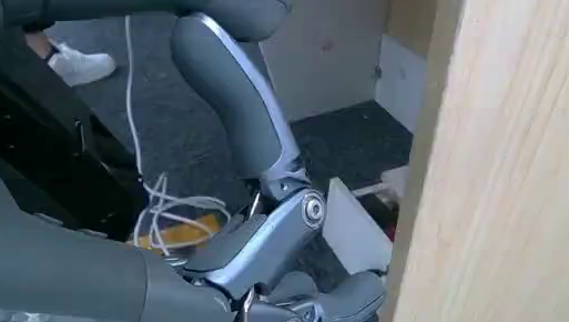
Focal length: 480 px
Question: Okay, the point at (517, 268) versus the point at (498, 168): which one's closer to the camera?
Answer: point at (498, 168)

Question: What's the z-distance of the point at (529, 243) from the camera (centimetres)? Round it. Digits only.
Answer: 34

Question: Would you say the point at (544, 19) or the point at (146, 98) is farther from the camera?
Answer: point at (146, 98)

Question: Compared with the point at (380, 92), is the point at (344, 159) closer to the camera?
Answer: Yes

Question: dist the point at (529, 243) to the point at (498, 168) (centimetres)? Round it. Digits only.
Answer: 11

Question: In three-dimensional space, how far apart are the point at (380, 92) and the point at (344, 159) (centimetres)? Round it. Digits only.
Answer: 27

